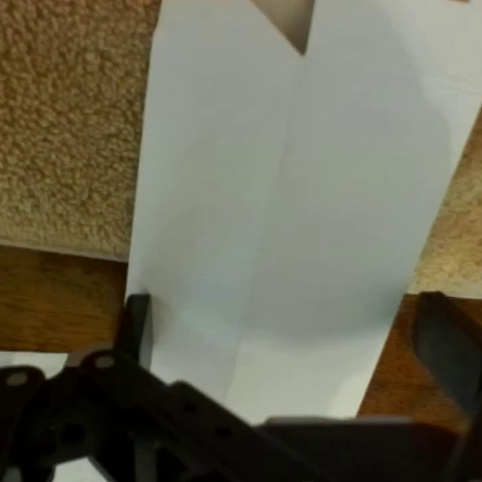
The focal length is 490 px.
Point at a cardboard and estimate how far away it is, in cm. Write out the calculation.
Position in the image: (290, 187)
Edge pixels: (137, 185), (434, 216)
Size in pixels = sqrt((434 - 137)^2 + (216 - 185)^2) = 299 px
Real size: about 9.9 cm
Distance from the camera = focal length * real size / size in pixels = 490 * 9.9 / 299 = 16.2 cm
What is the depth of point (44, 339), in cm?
17.2
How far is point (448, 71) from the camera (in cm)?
14.6
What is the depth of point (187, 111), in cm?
14.4
